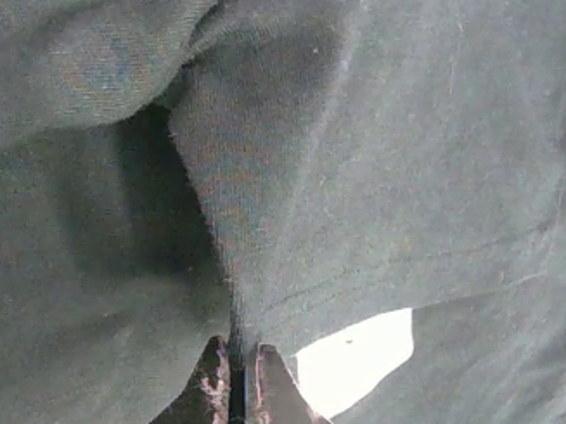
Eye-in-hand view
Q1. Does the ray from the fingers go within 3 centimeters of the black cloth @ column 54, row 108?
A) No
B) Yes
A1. A)

